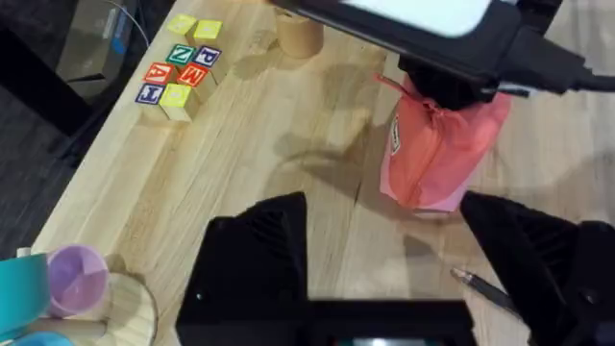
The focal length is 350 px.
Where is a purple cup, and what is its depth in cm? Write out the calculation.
Pixel: (78, 269)
Edges: (77, 245), (78, 313)
Span in pixels = sqrt((78 - 77)^2 + (313 - 245)^2) = 68 px
Actual span: about 5.4 cm
Distance from the camera = focal length * actual span / span in pixels = 350 * 5.4 / 68 = 27.8 cm
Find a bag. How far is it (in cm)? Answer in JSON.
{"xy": [443, 138], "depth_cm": 28.2}
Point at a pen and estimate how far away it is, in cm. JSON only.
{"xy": [471, 279], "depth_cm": 31.5}
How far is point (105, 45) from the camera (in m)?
1.470
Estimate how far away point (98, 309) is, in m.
0.322
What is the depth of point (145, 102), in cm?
39.7
